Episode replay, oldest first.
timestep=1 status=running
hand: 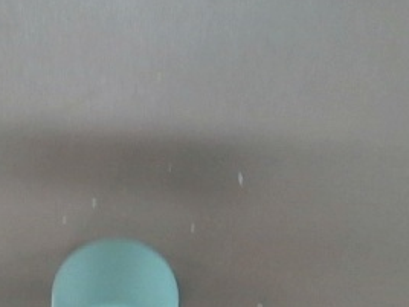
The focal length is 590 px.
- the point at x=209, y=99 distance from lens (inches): 13.1
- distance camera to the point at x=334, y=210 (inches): 13.8
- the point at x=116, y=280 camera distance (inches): 11.5
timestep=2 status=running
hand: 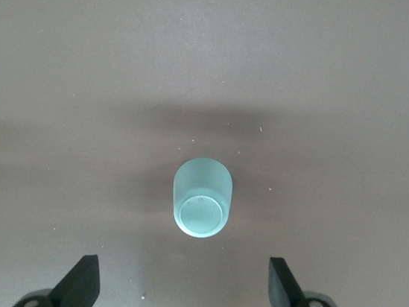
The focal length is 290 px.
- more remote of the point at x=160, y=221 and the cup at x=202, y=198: point at x=160, y=221
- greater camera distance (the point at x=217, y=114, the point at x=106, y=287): point at x=106, y=287
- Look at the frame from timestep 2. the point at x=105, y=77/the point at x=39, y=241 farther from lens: point at x=39, y=241
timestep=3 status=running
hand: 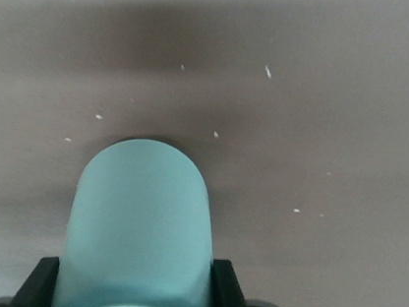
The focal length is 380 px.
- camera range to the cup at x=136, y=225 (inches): 5.7
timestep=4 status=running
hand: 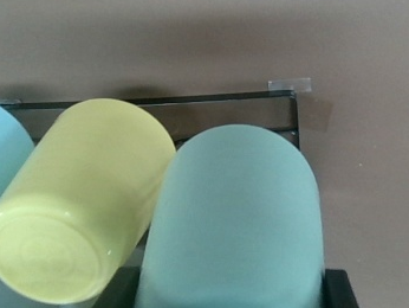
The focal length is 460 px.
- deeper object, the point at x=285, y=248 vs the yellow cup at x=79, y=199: yellow cup at x=79, y=199
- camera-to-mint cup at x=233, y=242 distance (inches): 5.3
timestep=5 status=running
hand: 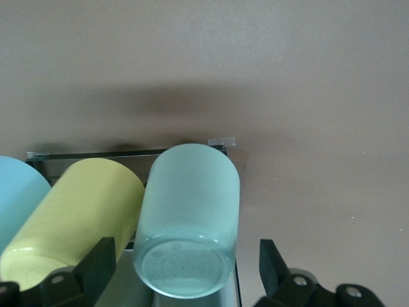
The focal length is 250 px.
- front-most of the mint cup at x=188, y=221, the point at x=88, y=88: mint cup at x=188, y=221
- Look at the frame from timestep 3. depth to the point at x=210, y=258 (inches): 6.3
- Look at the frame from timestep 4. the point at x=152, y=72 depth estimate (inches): 13.0
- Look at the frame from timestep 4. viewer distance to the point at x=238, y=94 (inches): 12.9
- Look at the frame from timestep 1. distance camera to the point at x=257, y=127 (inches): 13.4
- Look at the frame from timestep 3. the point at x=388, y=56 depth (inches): 7.3
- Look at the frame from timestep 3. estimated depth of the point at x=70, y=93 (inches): 6.9
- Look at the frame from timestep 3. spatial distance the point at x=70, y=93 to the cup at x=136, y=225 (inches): 2.9
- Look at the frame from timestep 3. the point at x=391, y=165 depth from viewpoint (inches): 8.3
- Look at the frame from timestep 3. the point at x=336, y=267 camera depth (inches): 9.3
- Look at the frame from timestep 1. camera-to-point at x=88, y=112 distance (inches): 12.8
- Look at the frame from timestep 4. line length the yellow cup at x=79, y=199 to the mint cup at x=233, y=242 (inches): 3.3
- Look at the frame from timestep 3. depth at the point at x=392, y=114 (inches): 7.8
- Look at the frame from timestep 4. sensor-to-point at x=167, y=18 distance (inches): 12.4
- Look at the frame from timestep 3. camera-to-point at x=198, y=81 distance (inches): 7.1
